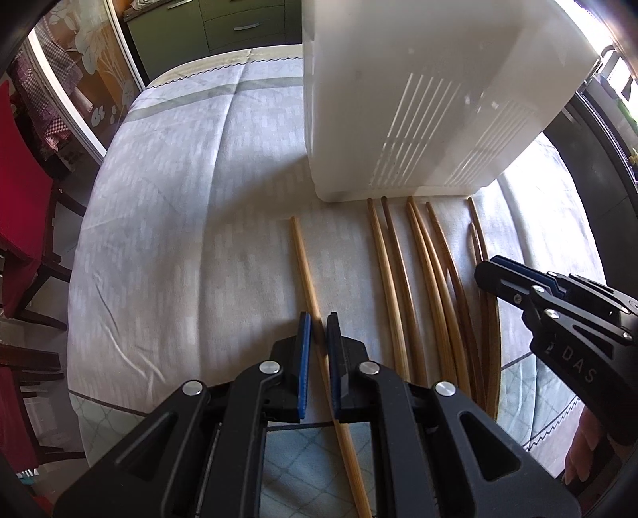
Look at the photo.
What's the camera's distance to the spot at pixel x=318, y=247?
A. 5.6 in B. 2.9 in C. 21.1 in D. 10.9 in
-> A
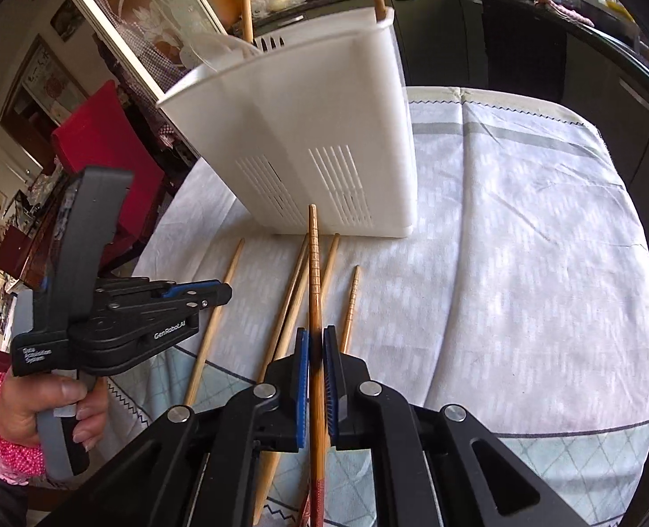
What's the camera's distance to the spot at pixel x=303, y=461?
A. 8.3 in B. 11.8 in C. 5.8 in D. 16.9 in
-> C
